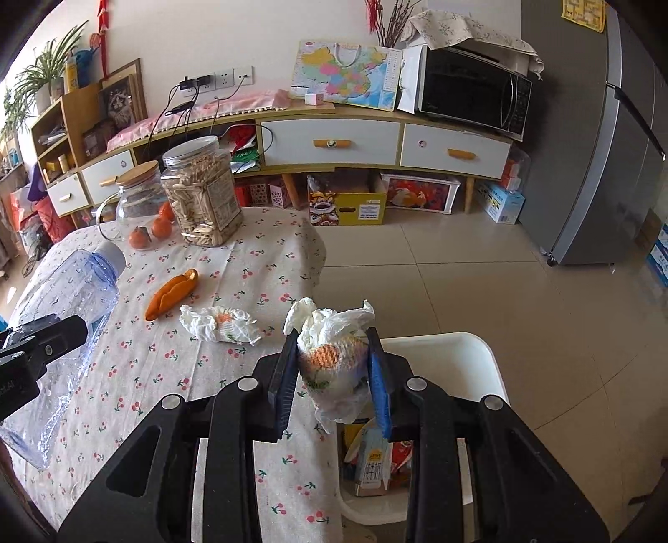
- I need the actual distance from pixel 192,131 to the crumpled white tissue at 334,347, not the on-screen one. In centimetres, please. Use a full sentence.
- The distance of pixel 192,131 from the crumpled white tissue at 334,347 is about 95.5 centimeters.
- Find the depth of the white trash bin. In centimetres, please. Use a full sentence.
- Relative to the camera, the white trash bin sits at a depth of 29.9 centimeters.
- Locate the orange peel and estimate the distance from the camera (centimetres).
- 171,295, 26.5 centimeters
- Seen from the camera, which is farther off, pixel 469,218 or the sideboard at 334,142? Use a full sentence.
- Of pixel 469,218 and the sideboard at 334,142, the more remote from the camera is pixel 469,218.
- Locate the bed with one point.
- I don't see any bed in this image.
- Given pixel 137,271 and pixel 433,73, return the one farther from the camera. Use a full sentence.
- Between pixel 137,271 and pixel 433,73, the greater distance from the camera belongs to pixel 433,73.
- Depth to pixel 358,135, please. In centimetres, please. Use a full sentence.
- The camera's distance to pixel 358,135 comes out to 77.9 centimeters.
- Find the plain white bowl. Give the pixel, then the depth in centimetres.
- I don't see the plain white bowl anywhere in the frame.
